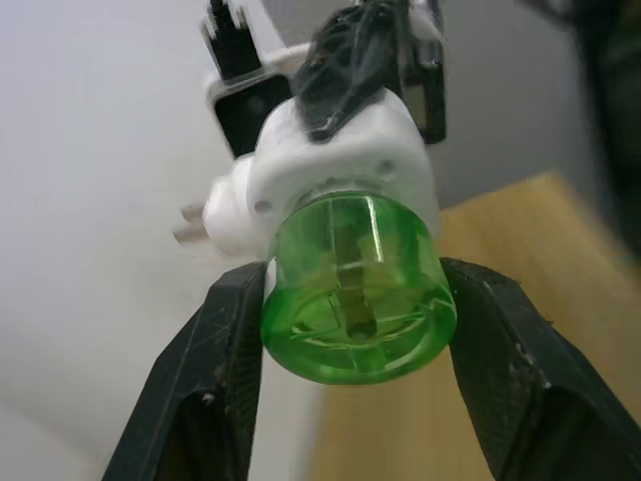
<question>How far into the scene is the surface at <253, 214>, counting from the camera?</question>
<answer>That's 99 mm.</answer>
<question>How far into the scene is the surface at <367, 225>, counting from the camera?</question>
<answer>That's 81 mm.</answer>
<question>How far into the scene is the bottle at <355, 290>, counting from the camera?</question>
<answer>That's 75 mm.</answer>
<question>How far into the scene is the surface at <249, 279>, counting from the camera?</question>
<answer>That's 86 mm.</answer>
